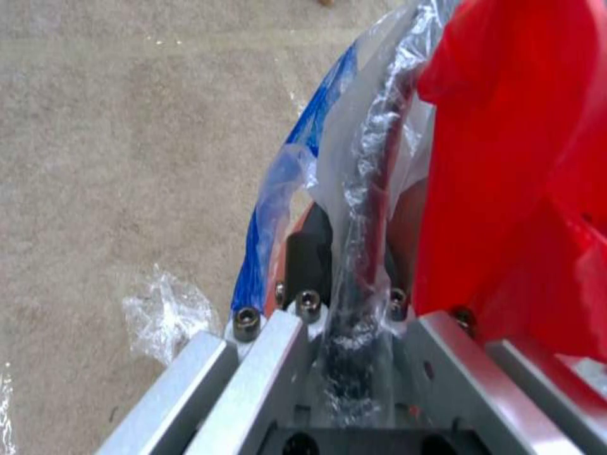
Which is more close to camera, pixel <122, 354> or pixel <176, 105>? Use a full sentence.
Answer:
Of pixel <176, 105> and pixel <122, 354>, the one nearer the lens is pixel <122, 354>.
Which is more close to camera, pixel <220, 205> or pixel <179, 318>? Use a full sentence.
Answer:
Of pixel <179, 318> and pixel <220, 205>, the one nearer the lens is pixel <179, 318>.
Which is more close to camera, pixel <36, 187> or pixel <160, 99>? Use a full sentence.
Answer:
Of pixel <160, 99> and pixel <36, 187>, the one nearer the lens is pixel <36, 187>.
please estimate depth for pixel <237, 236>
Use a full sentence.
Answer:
Pixel <237, 236> has a depth from the camera of 53.3 centimetres.
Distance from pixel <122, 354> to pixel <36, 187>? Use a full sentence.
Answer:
Measured point to point, pixel <36, 187> and pixel <122, 354> are 22.6 centimetres apart.
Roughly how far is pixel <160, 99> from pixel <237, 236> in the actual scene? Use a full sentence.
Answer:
Measured in 3D, the distance from pixel <160, 99> to pixel <237, 236> is 24.5 centimetres.
